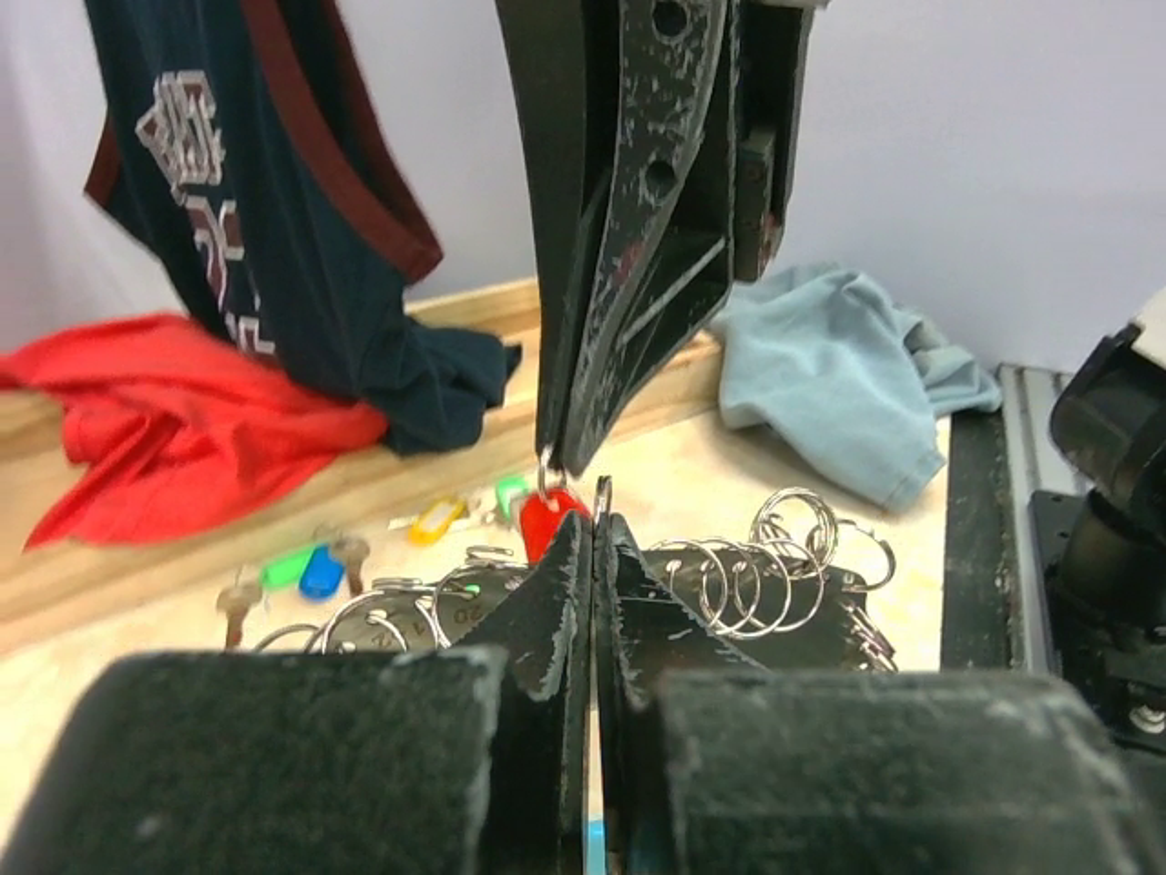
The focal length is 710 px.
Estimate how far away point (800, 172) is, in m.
0.646
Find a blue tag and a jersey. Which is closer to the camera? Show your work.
Blue tag: pixel (321, 578), depth ≈ 42.1 cm
Jersey: pixel (245, 164), depth ≈ 33.9 cm
Comparison: 33.9 < 42.1
Answer: jersey
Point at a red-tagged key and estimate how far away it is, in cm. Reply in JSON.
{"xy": [540, 518], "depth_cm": 19.7}
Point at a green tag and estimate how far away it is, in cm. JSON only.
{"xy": [281, 573], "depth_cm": 42.9}
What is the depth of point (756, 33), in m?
0.167
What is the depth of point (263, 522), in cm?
42.3
